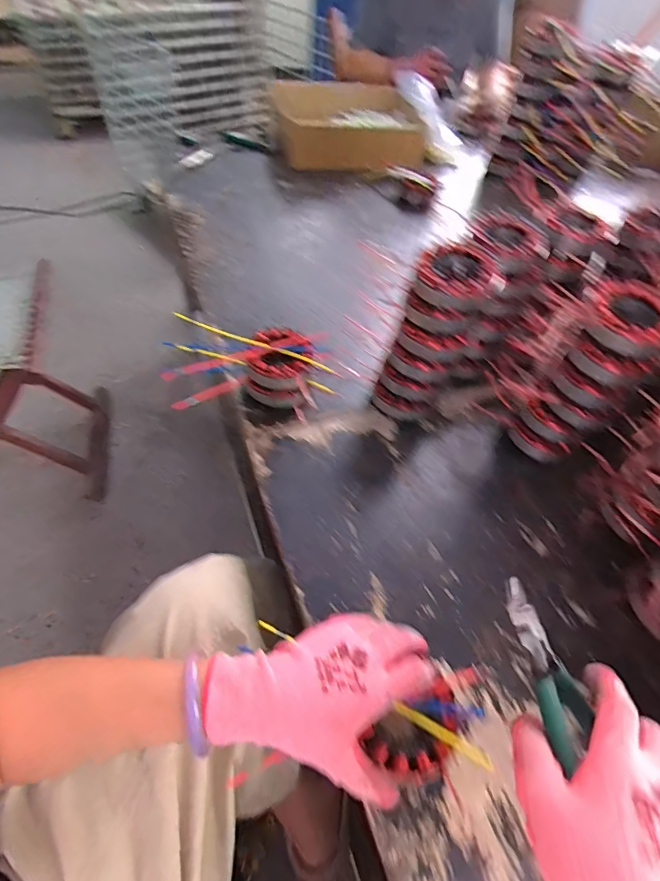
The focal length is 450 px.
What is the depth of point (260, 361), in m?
0.525
